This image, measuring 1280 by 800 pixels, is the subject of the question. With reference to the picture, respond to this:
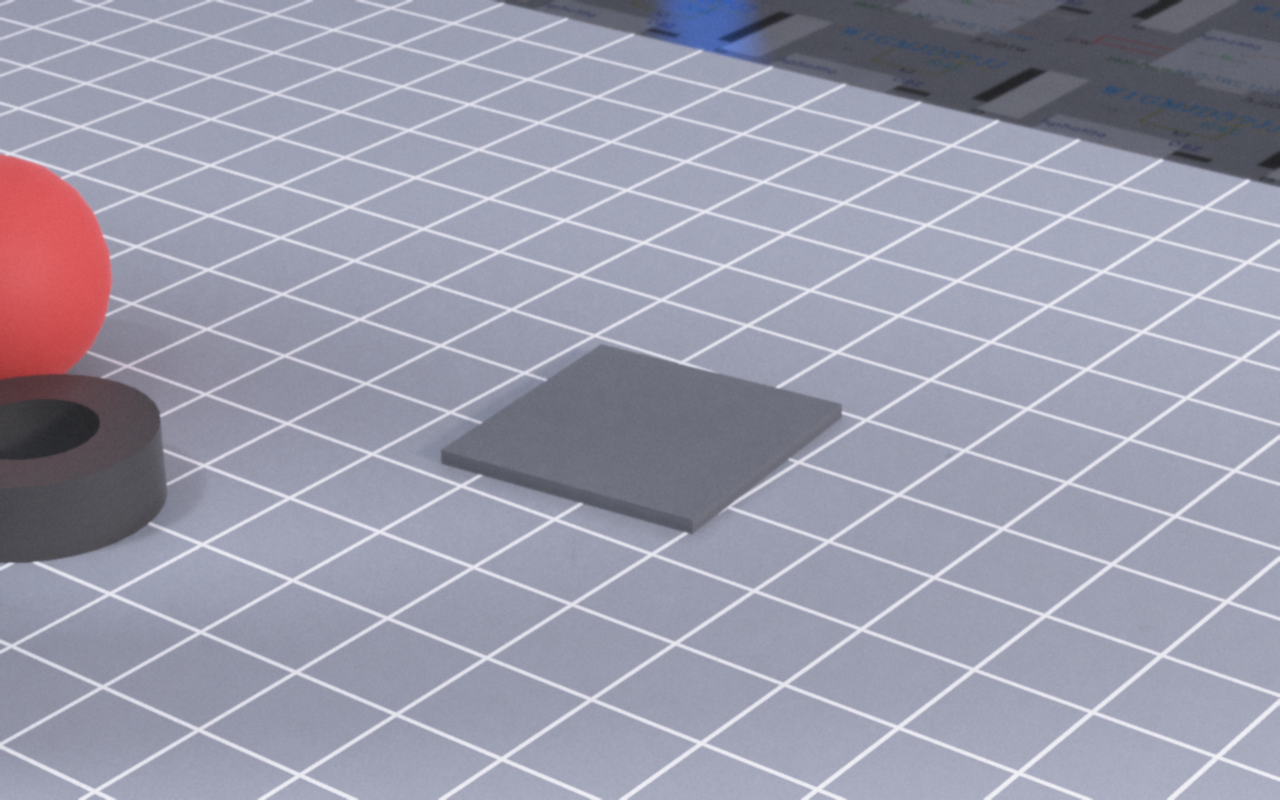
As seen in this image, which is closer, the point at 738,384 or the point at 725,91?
the point at 738,384

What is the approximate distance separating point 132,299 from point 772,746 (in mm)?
281

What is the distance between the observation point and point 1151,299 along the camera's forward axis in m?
0.80

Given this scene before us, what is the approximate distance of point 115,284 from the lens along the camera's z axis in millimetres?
823

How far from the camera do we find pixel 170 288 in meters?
0.82

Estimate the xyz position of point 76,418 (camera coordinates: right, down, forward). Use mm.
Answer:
(-133, 4, 714)

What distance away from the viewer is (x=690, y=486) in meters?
0.70

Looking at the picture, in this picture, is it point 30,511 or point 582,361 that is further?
point 582,361

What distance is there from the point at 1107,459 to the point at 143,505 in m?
0.23

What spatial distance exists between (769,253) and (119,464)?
8.76 inches

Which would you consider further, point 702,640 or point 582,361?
point 582,361

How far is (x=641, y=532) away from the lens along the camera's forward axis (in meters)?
0.69

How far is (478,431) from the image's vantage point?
729mm

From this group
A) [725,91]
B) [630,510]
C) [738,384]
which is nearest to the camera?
[630,510]

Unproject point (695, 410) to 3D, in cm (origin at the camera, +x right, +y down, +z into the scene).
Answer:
(1.4, 0.3, 73.7)

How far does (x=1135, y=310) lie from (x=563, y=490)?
18.0 centimetres

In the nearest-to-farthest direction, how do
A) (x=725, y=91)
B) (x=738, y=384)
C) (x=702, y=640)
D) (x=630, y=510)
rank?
(x=702, y=640), (x=630, y=510), (x=738, y=384), (x=725, y=91)

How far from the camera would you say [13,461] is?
684mm

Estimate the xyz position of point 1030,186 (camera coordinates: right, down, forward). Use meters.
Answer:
(0.113, -0.062, 0.876)

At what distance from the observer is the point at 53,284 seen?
0.73m

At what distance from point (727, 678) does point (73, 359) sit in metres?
0.21

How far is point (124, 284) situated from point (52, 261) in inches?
3.66

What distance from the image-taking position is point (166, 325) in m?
0.80
